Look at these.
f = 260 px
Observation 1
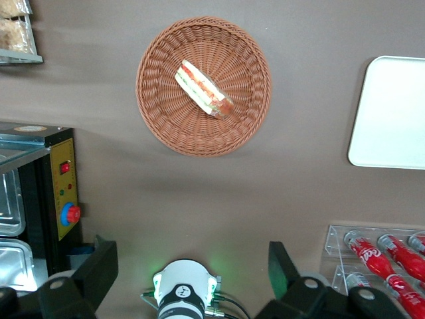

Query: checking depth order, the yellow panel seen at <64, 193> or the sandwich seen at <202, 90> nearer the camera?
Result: The sandwich.
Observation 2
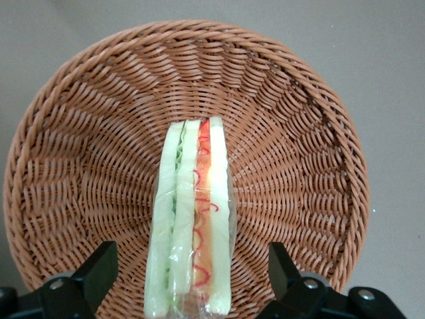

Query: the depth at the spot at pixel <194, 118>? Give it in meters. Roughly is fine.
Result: Approx. 0.24m.
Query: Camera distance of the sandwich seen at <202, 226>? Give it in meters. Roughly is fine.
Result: Approx. 0.16m.
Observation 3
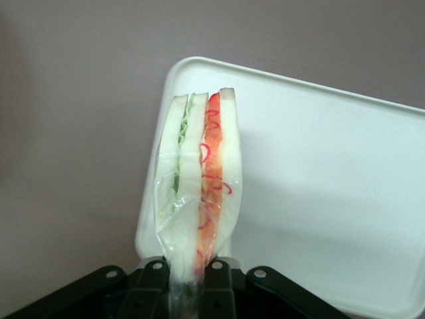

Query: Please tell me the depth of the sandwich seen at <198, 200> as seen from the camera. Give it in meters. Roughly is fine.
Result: Approx. 0.14m.
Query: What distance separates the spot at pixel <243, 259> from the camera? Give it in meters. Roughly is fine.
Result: Approx. 0.33m.
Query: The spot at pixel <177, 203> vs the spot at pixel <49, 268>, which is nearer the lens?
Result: The spot at pixel <177, 203>.
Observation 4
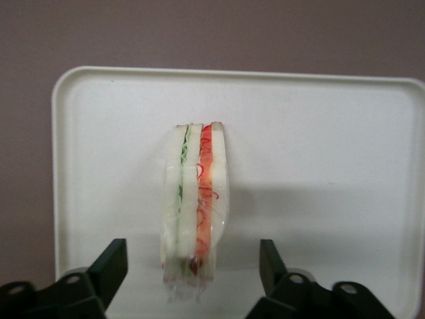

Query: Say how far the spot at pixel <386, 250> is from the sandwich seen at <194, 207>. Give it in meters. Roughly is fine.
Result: Approx. 0.23m.
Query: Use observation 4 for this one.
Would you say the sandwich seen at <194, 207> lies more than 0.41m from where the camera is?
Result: No.
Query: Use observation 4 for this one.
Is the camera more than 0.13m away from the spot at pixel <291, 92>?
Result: Yes.
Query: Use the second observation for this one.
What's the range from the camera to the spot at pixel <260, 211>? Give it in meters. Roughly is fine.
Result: Approx. 0.25m.
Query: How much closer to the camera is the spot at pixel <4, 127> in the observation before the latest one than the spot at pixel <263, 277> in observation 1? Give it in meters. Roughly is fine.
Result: 0.45m.
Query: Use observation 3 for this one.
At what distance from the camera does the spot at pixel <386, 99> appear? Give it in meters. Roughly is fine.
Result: Approx. 0.30m.
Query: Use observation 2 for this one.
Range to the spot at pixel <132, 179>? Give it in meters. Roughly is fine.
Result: Approx. 0.24m.
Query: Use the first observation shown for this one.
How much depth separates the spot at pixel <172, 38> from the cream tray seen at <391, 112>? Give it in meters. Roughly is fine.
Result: Approx. 0.09m.
